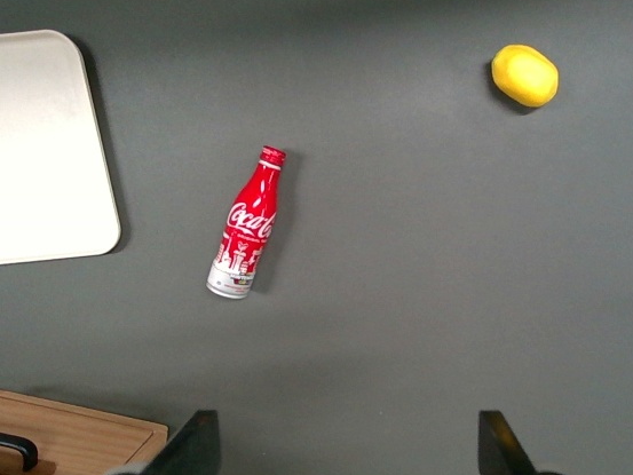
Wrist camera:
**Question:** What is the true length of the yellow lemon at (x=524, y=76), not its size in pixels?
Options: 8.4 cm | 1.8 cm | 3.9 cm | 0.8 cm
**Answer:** 8.4 cm

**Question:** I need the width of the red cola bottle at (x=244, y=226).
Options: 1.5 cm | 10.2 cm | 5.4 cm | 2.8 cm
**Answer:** 5.4 cm

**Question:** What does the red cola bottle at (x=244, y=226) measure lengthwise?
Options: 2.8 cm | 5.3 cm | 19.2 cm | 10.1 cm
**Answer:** 19.2 cm

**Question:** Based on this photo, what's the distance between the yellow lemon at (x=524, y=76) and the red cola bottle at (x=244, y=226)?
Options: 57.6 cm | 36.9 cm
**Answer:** 36.9 cm

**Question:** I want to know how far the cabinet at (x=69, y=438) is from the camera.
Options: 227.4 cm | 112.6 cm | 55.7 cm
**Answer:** 55.7 cm

